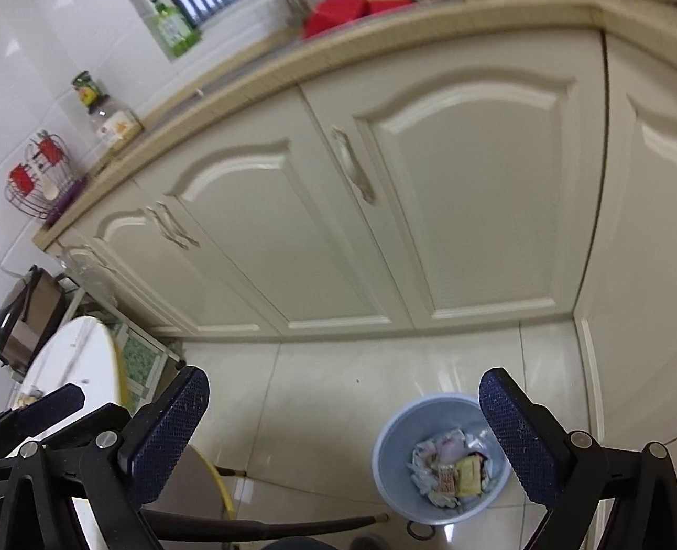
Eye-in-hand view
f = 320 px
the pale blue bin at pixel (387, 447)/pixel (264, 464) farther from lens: pixel (264, 464)
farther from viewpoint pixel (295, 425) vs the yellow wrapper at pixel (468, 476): pixel (295, 425)
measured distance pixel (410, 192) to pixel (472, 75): 0.222 m
